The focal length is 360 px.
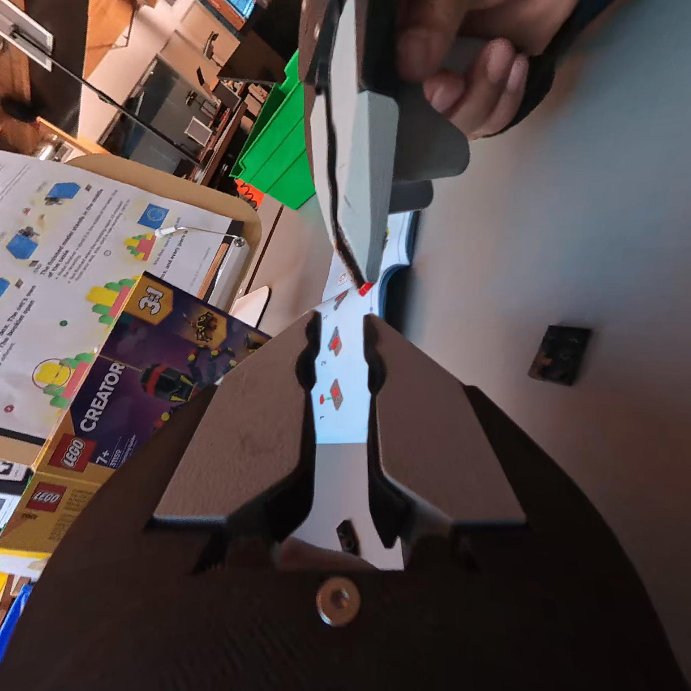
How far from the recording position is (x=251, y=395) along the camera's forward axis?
0.091m

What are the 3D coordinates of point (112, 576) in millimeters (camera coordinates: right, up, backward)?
(-36, -36, -55)

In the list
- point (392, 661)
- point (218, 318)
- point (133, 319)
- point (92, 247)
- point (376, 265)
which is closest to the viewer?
point (392, 661)

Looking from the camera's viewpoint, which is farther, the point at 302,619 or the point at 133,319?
the point at 133,319

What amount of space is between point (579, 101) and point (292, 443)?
247mm

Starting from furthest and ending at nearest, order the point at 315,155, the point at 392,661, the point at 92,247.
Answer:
the point at 92,247
the point at 315,155
the point at 392,661

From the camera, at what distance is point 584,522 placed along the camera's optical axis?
64 millimetres

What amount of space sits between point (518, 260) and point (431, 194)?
5.7 cm

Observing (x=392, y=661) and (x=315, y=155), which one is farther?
(x=315, y=155)

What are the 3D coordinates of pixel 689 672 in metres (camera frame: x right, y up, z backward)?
(0.087, -0.083, -0.091)

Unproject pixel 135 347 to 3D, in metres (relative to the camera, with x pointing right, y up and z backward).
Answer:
(-0.158, -0.002, -0.271)

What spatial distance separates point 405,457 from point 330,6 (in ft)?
0.582

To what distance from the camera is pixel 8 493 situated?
6.748 feet

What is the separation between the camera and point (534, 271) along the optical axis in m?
0.178

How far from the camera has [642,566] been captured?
10.6 centimetres

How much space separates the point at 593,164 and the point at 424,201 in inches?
3.27

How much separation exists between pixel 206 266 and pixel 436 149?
1.039 feet

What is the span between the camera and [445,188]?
0.269 meters

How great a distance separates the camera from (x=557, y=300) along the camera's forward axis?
16.2cm

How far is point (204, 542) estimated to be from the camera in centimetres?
6.0

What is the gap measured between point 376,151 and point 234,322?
0.232 meters

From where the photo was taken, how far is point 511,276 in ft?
0.616

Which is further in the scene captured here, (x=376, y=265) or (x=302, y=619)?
(x=376, y=265)
